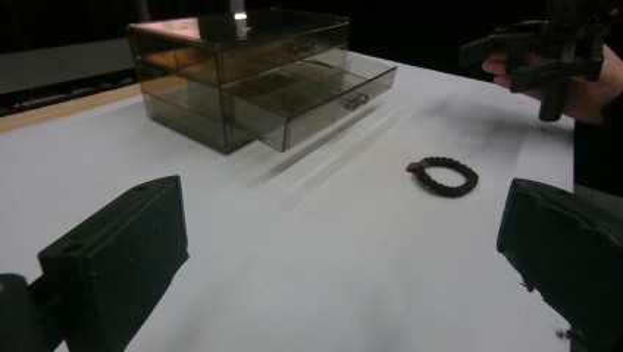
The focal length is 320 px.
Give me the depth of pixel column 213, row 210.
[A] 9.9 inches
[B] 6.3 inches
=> A
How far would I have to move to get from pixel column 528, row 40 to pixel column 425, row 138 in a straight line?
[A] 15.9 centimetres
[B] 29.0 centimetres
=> A
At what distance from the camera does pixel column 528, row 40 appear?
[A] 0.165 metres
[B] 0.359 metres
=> B
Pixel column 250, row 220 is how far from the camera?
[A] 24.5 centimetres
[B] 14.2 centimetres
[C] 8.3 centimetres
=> A
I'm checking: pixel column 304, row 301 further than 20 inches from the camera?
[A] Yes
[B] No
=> B
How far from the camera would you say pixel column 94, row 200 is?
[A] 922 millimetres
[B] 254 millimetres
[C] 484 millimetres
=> B
